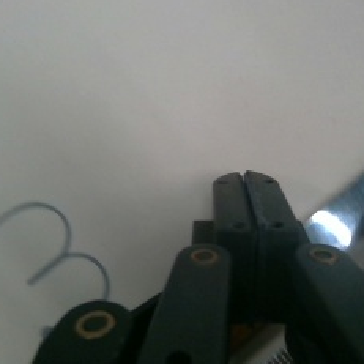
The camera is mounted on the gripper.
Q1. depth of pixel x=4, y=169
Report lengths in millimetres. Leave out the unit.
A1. 129

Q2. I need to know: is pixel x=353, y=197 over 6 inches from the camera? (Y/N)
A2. N

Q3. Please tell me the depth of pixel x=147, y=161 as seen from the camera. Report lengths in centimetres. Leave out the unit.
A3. 12.2

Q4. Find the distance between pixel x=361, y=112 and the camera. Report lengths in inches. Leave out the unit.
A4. 4.5

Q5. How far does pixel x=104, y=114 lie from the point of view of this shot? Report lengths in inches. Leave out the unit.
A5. 5.0

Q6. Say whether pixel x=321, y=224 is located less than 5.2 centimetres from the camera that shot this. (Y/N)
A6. N

